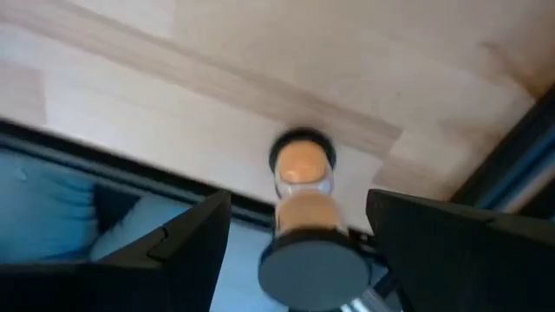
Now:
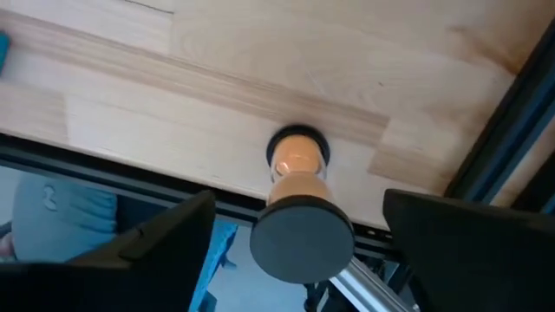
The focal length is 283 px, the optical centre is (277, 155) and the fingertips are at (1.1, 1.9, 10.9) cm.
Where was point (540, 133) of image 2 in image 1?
[553, 160]
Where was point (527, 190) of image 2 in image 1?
[526, 208]
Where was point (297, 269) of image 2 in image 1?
[308, 299]
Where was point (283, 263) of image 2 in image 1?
[295, 292]
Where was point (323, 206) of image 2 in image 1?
[337, 241]
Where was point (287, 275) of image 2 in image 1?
[296, 303]
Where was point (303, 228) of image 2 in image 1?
[319, 262]
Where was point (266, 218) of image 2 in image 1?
[280, 250]
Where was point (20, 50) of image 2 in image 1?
out of view
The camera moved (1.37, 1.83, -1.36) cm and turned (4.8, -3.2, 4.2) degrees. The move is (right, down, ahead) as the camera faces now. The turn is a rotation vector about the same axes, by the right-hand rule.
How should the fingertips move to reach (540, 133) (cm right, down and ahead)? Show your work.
Same point in image 1: (553, 160)
Lens distortion: small
With the camera's turn undone = (553, 160) rotated by (-4.8, 3.2, -4.2) degrees = (587, 163)
Parallax in x = 587 - 540 = 47 px
Pixels from centre = 587 - 277 = 310 px
Depth = (focal length × move right - pixels from centre × move ahead) / parallax = (283 × 1.37 - 310 × (-1.36)) / 47 = (387.71 - (-421.6)) / 47 = 809.31 / 47 = 17.2 cm
Right of the camera ≈ 16.2 cm
Down from the camera ≈ -1.4 cm
Offset = (right, down, depth) - fingertips = (16.2, -1.4, 17.2) - (1.1, 1.9, 10.9) = (15.1, -3.3, 6.3) cm
Between the fingers? no
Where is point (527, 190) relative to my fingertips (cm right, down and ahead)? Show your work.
Same point in image 1: (526, 208)
Lens distortion: small
With the camera's turn undone = (526, 208) rotated by (-4.8, 3.2, -4.2) degrees = (565, 216)
Parallax in x = 565 - 527 = 38 px
Pixels from centre = 565 - 277 = 288 px
Depth = (focal length × move right - pixels from centre × move ahead) / parallax = (283 × 1.37 - 288 × (-1.36)) / 38 = (387.71 - (-391.68)) / 38 = 779.39 / 38 = 20.5 cm
Right of the camera ≈ 18.4 cm
Down from the camera ≈ 2.5 cm
Offset = (right, down, depth) - fingertips = (18.4, 2.5, 20.5) - (1.1, 1.9, 10.9) = (17.3, 0.6, 9.6) cm
Between the fingers? no
